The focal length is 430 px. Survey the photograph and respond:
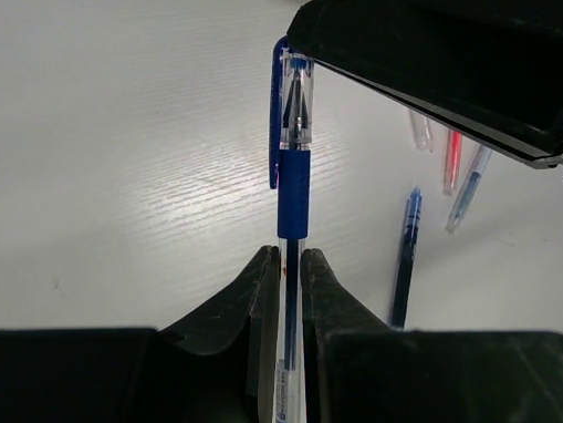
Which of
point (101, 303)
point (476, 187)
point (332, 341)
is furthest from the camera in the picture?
point (476, 187)

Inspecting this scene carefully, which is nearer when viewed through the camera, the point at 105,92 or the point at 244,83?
the point at 105,92

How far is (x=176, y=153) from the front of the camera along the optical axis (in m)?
0.288

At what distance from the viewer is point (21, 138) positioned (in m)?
0.265

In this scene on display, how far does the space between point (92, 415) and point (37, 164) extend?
10.62 inches

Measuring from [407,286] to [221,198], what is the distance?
0.140 meters

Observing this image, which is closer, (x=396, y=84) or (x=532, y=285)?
(x=396, y=84)

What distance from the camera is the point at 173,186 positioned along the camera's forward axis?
0.920 ft

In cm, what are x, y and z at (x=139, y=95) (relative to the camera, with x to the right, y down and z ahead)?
(-9.4, -7.7, 29.3)

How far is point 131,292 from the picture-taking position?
25.6cm

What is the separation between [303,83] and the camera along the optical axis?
140mm

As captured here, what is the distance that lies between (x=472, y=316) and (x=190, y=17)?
302mm

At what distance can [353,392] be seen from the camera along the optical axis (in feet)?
0.102

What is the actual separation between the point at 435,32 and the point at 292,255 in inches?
3.05

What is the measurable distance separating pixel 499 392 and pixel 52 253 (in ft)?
0.868

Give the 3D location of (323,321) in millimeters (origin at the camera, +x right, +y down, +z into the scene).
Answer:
(8, 21, 82)

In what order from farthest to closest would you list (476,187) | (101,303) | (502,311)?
(476,187) > (502,311) > (101,303)

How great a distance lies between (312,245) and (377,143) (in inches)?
3.94

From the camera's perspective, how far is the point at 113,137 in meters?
0.280

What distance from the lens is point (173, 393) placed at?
43 millimetres

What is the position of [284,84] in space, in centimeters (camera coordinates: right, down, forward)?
(0.1, -4.1, 14.1)

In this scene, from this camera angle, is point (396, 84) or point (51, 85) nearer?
point (396, 84)

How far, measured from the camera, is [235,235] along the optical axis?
28.1 centimetres
